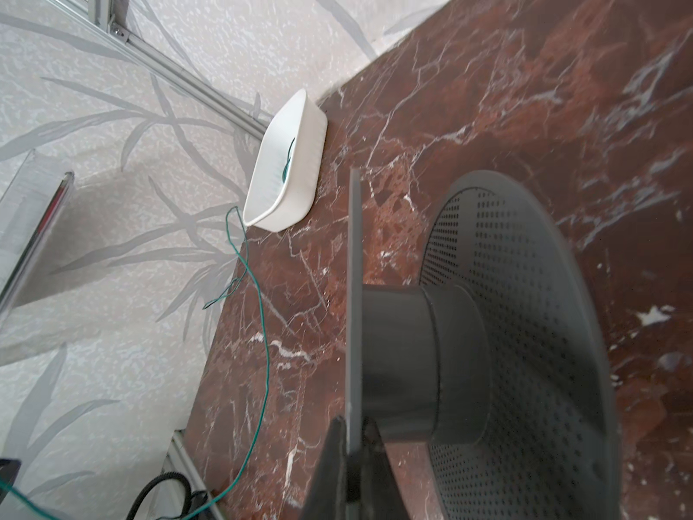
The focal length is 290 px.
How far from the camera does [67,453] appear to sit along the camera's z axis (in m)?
0.558

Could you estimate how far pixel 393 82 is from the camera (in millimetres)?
443

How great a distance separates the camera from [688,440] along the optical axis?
14.4 centimetres

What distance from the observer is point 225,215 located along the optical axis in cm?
76.8

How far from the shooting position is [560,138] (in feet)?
0.772

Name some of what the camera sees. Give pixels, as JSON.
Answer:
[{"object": "spool", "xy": [525, 342]}]

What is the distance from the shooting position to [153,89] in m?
0.676

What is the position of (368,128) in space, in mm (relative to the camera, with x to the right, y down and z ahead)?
(34, -191, 456)

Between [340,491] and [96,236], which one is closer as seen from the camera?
[340,491]

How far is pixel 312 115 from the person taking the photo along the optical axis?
0.525m

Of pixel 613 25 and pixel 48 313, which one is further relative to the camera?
pixel 48 313

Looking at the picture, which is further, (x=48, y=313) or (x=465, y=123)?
(x=48, y=313)

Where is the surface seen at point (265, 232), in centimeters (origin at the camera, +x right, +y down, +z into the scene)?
(-17.7, -5.6, 63.9)

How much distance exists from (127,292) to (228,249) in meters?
0.227

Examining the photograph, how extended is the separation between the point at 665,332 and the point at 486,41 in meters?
0.317

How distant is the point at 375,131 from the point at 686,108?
1.049 feet

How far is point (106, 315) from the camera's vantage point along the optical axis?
0.604 metres

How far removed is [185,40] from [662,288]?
0.817 m
